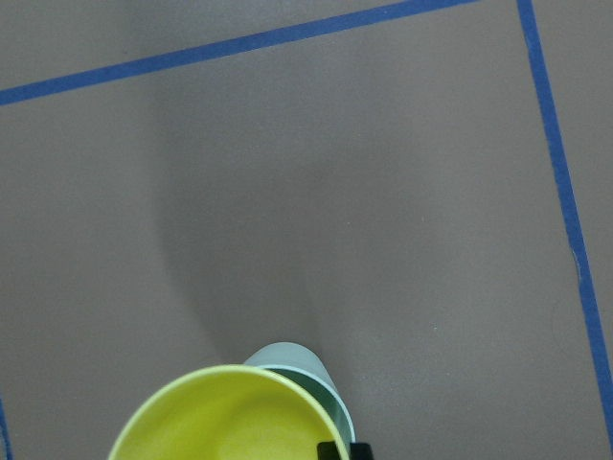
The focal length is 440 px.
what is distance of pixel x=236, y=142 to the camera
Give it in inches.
~11.8in
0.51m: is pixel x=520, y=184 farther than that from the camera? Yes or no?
no
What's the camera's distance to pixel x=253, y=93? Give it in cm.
~29.9cm
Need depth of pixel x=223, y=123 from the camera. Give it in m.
~0.299m
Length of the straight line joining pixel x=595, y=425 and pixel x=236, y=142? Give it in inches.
~12.2in
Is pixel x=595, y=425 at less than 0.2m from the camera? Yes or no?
no
